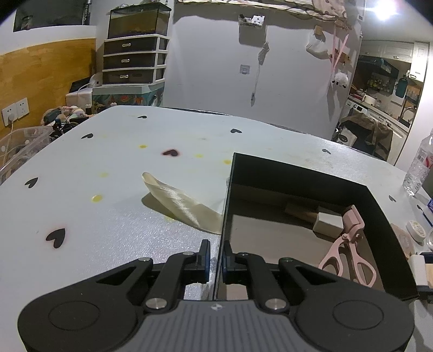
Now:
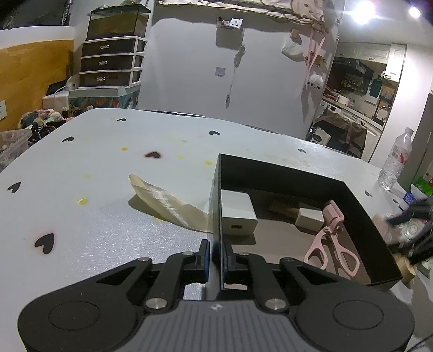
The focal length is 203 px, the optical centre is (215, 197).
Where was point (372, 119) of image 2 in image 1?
[398, 120]
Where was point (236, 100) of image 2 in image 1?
[261, 98]
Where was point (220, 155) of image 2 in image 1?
[235, 154]
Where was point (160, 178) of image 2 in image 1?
[176, 176]
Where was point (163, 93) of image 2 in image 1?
[187, 91]
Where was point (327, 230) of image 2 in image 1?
[346, 237]
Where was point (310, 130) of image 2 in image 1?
[336, 130]
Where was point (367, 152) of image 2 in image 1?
[393, 154]
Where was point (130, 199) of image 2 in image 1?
[143, 197]
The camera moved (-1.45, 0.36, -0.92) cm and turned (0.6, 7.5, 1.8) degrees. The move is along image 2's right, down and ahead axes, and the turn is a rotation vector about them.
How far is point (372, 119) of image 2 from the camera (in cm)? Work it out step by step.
In image 1: (398, 120)
Lens distortion: too large to triangulate
Depth ≈ 164.3 cm
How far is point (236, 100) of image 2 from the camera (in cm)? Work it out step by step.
In image 1: (261, 98)
Lens distortion: too large to triangulate
Depth ≈ 112.6 cm
